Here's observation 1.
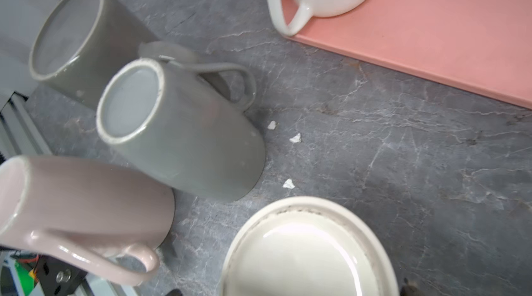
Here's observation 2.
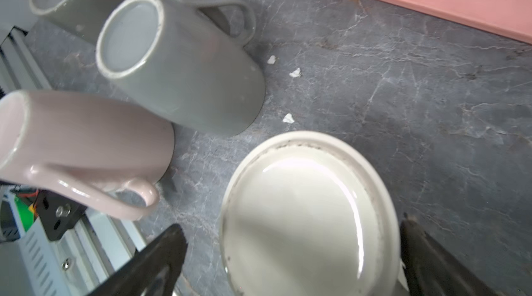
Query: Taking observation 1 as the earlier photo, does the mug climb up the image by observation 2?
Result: yes
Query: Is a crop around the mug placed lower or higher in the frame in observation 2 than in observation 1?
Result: higher
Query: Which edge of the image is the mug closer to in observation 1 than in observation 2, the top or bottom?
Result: bottom
